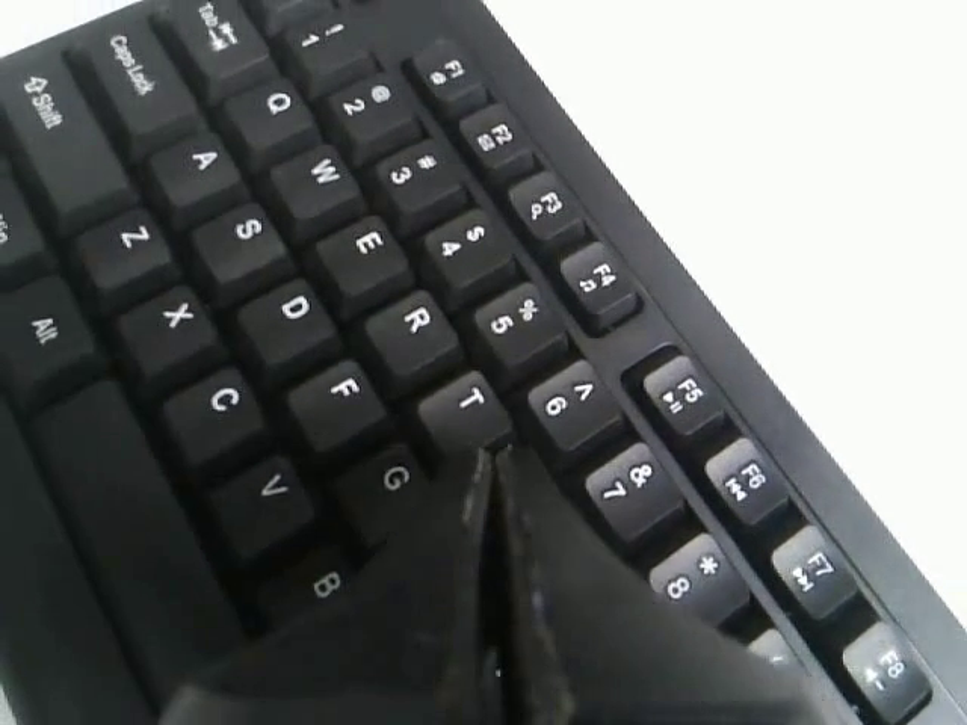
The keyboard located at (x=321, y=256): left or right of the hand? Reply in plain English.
Left, as far as I can tell.
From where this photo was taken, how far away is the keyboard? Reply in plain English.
Somewhere near 5.7 inches.
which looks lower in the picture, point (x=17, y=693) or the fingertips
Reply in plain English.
Point (x=17, y=693) is lower in the picture.
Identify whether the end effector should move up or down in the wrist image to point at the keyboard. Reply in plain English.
Should be up.
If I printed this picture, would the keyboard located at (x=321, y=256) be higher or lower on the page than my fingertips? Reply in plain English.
In the picture, the keyboard located at (x=321, y=256) appears higher than the fingertips.
